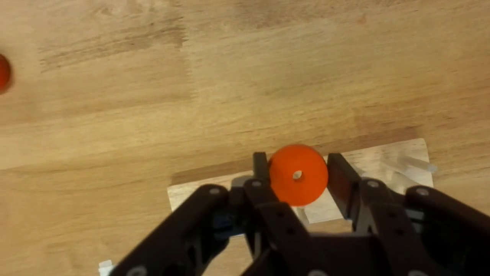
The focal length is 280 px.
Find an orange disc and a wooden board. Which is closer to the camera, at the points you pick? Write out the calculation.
Orange disc: pixel (298, 171), depth ≈ 16.5 cm
Wooden board: pixel (320, 211), depth ≈ 23.5 cm
Comparison: 16.5 < 23.5
Closer to the camera: orange disc
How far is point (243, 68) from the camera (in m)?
0.239
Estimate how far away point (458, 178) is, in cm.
23.6
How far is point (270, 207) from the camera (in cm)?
10.1
